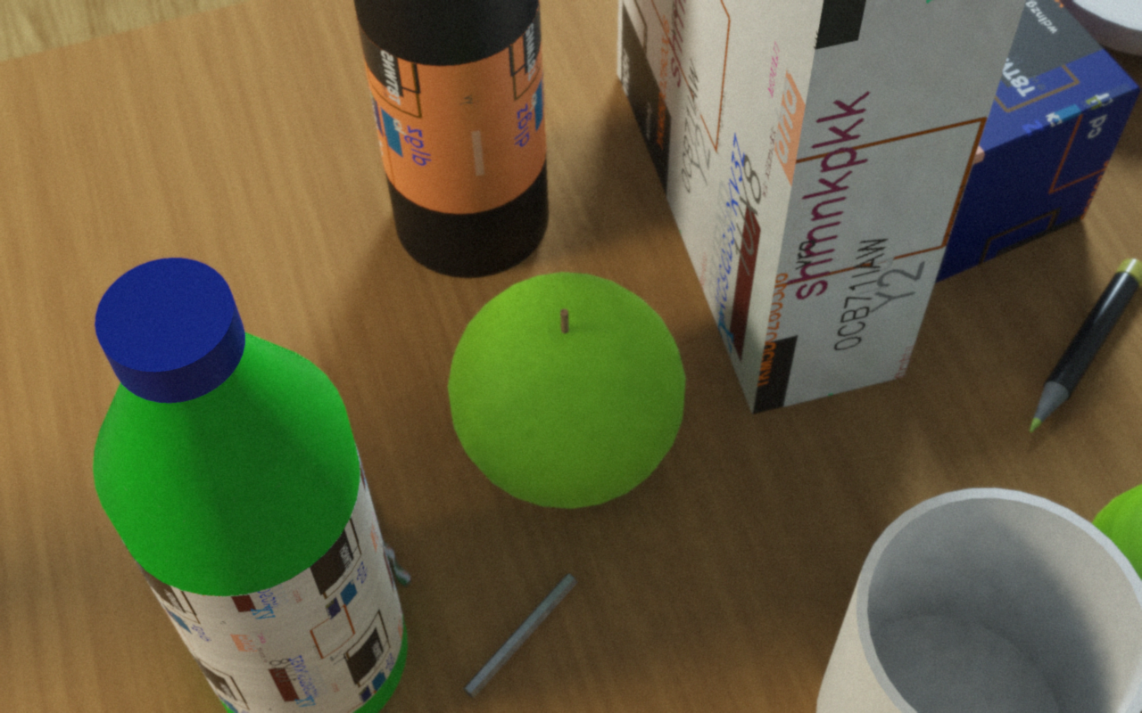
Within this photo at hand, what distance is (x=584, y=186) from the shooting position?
1.955 ft

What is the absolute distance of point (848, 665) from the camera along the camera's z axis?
0.419m

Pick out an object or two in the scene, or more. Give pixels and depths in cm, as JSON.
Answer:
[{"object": "pen", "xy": [1089, 339], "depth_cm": 54.2}]

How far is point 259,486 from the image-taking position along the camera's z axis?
1.165 ft

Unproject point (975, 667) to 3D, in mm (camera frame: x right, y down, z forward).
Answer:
(129, 99, 483)

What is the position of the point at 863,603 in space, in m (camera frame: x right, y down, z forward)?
(0.078, 0.066, 0.406)

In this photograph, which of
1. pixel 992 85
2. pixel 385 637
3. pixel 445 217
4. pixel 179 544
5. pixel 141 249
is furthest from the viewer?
pixel 141 249

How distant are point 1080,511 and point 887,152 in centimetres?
16.5

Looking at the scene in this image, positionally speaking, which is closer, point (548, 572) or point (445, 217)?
point (548, 572)

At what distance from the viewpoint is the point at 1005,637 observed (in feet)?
1.599

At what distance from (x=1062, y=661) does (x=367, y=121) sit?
13.23 inches

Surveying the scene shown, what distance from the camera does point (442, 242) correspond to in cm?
55.6

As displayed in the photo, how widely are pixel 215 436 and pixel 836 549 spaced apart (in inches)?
9.55

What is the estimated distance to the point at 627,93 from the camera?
616mm

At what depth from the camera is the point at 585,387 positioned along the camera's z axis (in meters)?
0.466

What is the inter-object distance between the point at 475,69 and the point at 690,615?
0.191m

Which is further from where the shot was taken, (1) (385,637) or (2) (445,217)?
(2) (445,217)

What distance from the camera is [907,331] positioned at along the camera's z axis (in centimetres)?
51.9
